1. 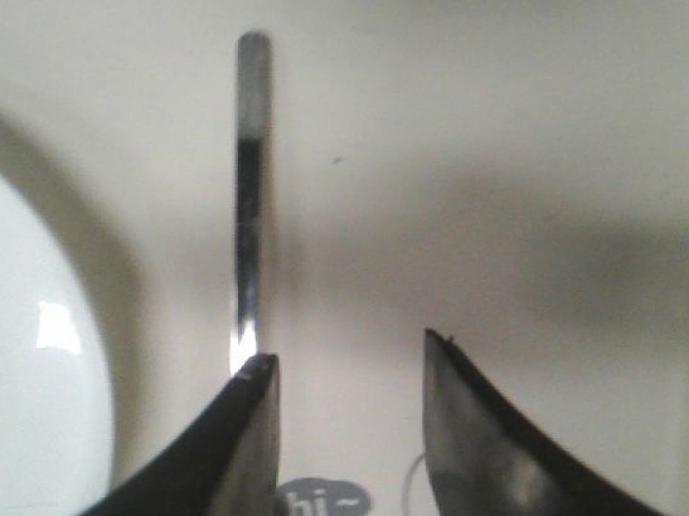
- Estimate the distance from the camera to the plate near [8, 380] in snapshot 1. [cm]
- Somewhere near 18.5 cm.
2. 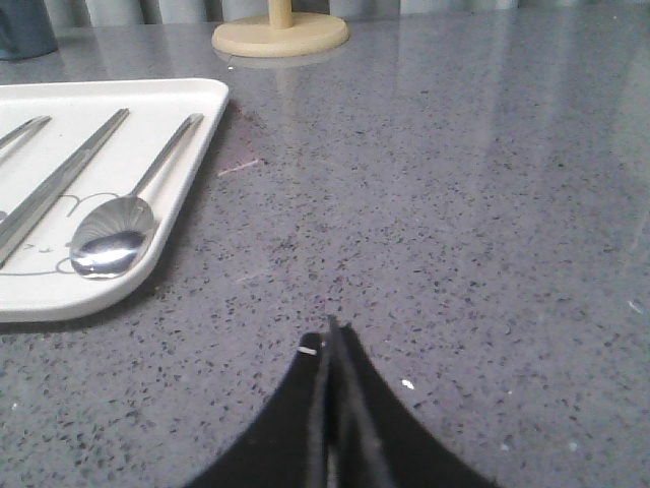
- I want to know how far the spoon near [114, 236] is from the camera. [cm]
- 23.3 cm or so.
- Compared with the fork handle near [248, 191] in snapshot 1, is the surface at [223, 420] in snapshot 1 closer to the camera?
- yep
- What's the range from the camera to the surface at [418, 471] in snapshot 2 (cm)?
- Maybe 6.3 cm.
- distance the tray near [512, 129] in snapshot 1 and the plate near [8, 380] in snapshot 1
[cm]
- Roughly 16.3 cm.
